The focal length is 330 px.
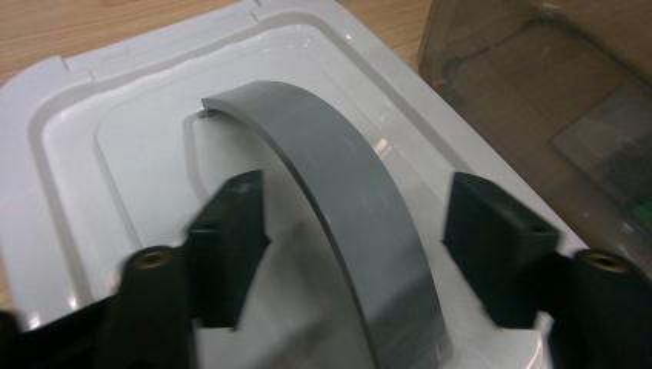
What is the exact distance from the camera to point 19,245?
4.63 inches

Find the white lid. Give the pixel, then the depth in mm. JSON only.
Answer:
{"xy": [69, 154], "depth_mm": 136}

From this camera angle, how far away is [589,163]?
15.5 cm

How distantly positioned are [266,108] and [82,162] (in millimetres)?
91

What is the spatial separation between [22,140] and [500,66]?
0.229 m

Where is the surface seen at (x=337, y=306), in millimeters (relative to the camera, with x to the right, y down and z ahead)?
(4, 43, 117)

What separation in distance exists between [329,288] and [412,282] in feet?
0.129

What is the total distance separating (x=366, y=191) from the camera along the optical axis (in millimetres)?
88

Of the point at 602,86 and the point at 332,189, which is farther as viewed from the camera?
the point at 602,86

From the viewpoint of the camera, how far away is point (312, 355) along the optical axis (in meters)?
0.110

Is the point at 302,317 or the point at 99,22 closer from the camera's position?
the point at 302,317

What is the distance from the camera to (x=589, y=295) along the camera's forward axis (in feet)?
0.190

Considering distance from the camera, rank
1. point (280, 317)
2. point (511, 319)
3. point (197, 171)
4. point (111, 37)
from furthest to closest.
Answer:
1. point (111, 37)
2. point (197, 171)
3. point (280, 317)
4. point (511, 319)

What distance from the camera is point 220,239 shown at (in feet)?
0.213

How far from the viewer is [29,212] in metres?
0.123

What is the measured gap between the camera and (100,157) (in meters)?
0.136

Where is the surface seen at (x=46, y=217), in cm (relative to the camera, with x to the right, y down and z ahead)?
(-10.4, 1.2, 12.3)

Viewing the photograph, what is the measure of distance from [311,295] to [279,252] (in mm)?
20
